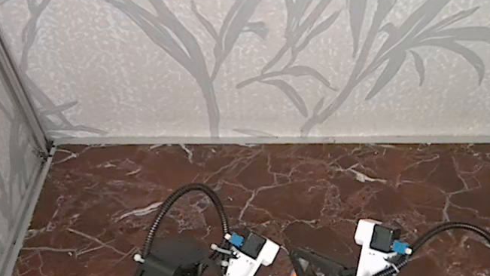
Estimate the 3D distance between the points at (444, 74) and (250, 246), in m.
0.669
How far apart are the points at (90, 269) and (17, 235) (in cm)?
20.8
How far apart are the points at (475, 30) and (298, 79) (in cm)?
35.9
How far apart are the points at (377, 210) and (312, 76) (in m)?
0.307
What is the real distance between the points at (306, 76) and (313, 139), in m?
0.168
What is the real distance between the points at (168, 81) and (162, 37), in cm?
10.7
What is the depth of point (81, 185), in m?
1.166
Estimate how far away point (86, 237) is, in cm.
107.8
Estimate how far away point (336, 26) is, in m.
1.068
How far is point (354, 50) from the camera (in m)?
1.110
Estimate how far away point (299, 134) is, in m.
1.276
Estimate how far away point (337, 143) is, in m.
1.256
